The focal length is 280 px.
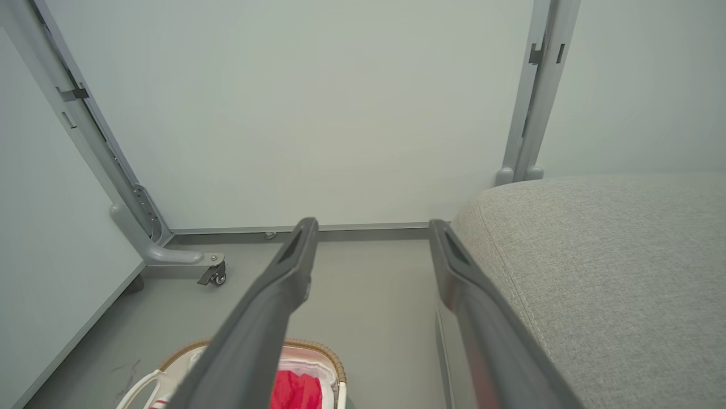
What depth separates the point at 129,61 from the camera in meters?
0.576

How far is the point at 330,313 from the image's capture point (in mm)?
645

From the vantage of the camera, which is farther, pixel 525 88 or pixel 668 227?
pixel 525 88

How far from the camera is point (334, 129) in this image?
644mm

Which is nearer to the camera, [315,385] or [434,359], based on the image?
[315,385]

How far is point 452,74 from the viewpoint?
1.866 ft

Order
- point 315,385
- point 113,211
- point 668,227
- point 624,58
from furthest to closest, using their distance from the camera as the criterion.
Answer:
point 113,211
point 624,58
point 315,385
point 668,227

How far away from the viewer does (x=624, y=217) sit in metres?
0.298

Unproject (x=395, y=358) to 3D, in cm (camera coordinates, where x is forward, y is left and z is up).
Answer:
(54.8, -6.6, -30.5)

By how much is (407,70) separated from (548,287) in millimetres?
478

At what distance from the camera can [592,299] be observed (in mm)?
232

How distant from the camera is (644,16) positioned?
0.484 metres

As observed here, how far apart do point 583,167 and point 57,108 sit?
1.153 m

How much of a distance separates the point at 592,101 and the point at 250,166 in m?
0.797

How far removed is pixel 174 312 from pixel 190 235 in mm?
331

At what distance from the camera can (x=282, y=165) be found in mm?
702

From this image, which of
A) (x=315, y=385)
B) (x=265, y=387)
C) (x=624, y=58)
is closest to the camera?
(x=265, y=387)

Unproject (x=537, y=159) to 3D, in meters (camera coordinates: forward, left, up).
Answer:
(0.653, -0.417, 0.106)

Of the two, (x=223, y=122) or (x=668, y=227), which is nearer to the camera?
(x=668, y=227)

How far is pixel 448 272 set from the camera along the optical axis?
0.275ft

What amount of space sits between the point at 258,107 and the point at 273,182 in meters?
0.192

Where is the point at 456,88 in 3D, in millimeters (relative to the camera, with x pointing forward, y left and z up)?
(583, -199, 244)

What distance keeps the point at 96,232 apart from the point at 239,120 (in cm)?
40.2
